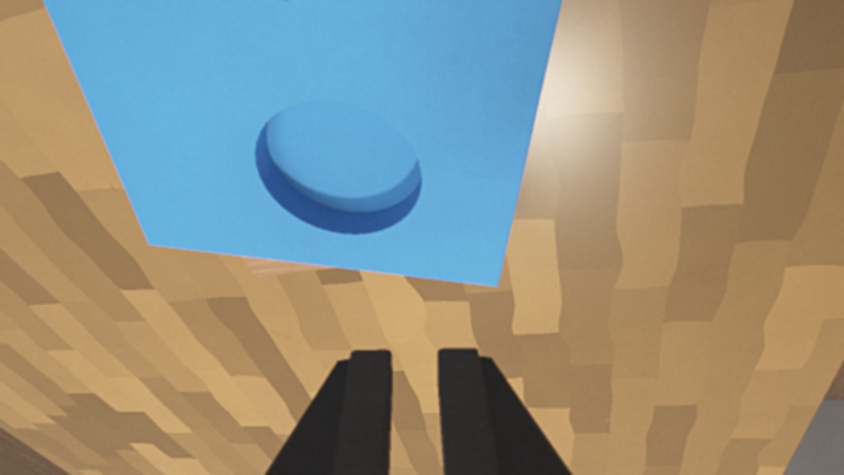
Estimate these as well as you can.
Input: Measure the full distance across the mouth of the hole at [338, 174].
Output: around 4.9 centimetres
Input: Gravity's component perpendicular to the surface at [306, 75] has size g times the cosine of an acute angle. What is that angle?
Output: around 0 degrees
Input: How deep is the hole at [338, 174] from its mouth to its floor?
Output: around 1.1 centimetres
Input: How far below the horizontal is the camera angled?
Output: around 45 degrees
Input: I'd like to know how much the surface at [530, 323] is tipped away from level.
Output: around 0 degrees
